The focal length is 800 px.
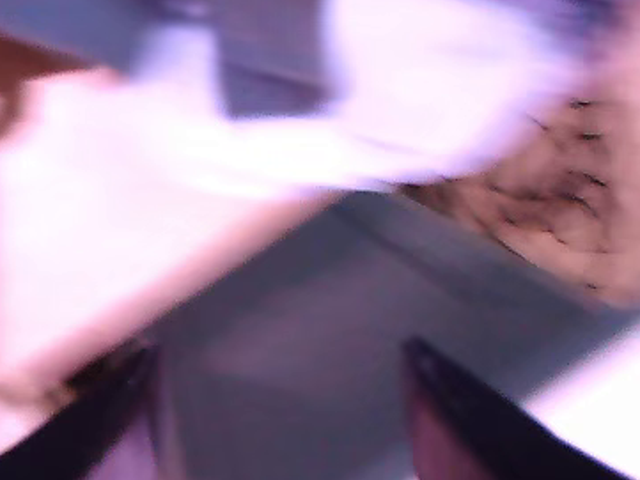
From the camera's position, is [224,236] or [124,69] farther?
[224,236]

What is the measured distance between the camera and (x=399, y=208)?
278 millimetres

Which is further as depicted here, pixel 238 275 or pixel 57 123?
pixel 238 275

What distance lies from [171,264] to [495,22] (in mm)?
129

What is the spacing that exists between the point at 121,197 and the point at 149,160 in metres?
0.014

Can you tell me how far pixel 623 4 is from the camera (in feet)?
0.890

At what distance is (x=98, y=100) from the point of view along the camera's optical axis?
0.224m

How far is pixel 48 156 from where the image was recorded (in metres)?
0.226

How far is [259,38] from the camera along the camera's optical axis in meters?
0.233

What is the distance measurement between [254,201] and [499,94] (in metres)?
0.089

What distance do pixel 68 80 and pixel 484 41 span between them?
13.1 centimetres

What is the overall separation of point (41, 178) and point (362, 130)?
101mm

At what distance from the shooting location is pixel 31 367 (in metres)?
0.251

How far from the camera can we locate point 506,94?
0.884 ft

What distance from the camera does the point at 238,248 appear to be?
26.0cm

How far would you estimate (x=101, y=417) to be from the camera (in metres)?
0.103

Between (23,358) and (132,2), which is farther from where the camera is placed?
(23,358)

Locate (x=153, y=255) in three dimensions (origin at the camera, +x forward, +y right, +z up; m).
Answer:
(0.249, -0.052, -0.005)

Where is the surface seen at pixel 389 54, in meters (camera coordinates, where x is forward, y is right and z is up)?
(0.249, 0.022, 0.058)

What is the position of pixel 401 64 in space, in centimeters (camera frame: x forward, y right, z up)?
(25.3, 2.6, 5.5)

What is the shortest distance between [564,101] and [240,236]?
12.1 cm
